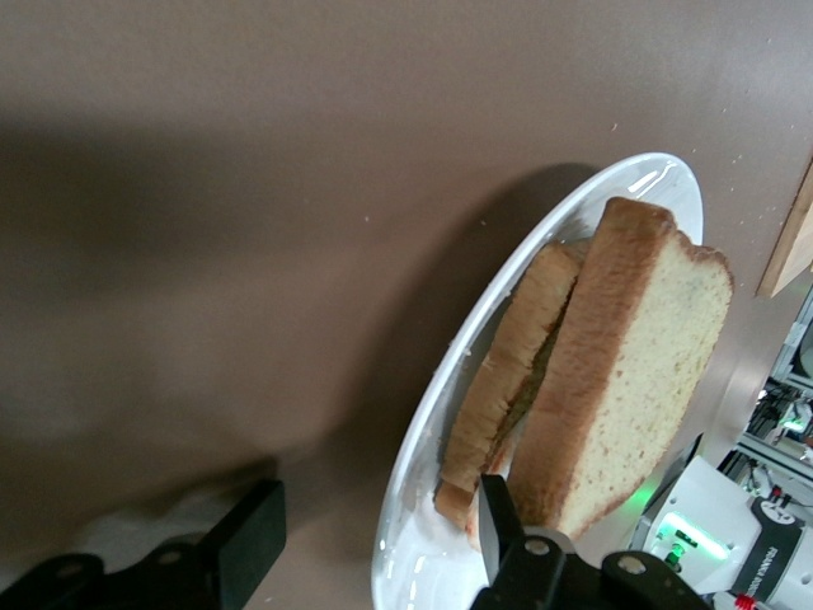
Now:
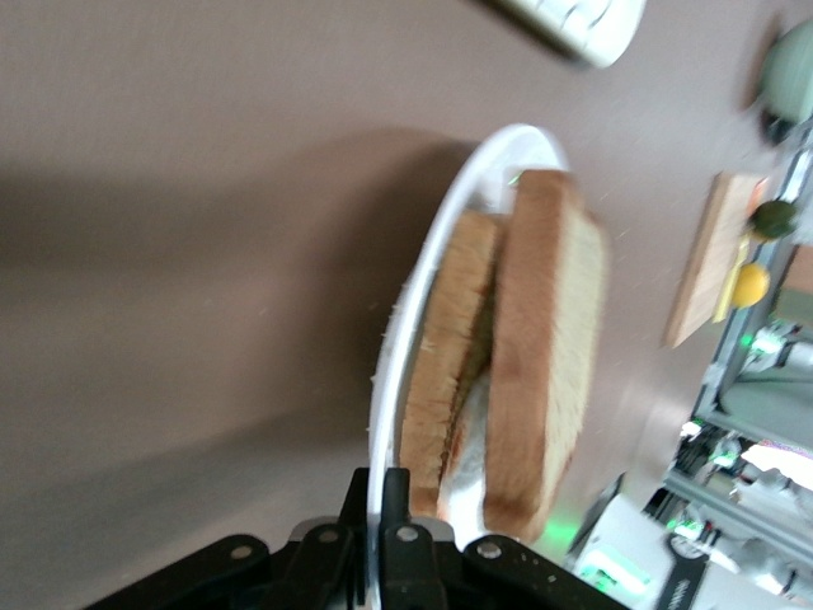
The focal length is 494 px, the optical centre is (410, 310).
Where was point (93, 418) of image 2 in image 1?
[179, 340]
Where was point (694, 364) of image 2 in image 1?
[783, 316]
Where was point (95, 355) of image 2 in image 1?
[180, 260]
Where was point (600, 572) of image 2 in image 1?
[678, 533]
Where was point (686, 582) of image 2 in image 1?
[775, 549]
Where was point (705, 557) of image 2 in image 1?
[800, 523]
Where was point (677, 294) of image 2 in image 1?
[778, 237]
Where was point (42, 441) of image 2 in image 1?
[125, 364]
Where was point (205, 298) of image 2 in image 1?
[302, 196]
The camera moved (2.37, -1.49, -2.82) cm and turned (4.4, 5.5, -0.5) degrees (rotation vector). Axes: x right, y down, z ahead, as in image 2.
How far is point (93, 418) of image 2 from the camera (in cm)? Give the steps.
Same point in image 1: (179, 340)
Lens distortion: small
Corrected for the turn = (179, 340) rotated by (-4.4, -5.5, 0.5) degrees = (116, 379)
Disparity in y = 379 − 418 = -39 px
Pixels from centre = 379 − 310 = 69 px
Depth = (focal length × move down − pixels from centre × move ahead) ÷ disparity = (494 × (-1.49) − 69 × (-2.82)) ÷ (-39) = (-736.06 − (-194.58)) ÷ (-39) = -541.48 ÷ (-39) = 13.9 cm
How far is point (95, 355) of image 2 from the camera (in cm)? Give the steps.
Same point in image 1: (180, 260)
Lens distortion: small
Corrected for the turn = (180, 260) rotated by (-4.4, -5.5, 0.5) degrees = (121, 294)
Disparity in y = 294 − 355 = -61 px
Pixels from centre = 294 − 310 = -16 px
Depth = (focal length × move down − pixels from centre × move ahead) ÷ disparity = (494 × (-1.49) − (-16) × (-2.82)) ÷ (-61) = (-736.06 − 45.12) ÷ (-61) = -781.18 ÷ (-61) = 12.8 cm
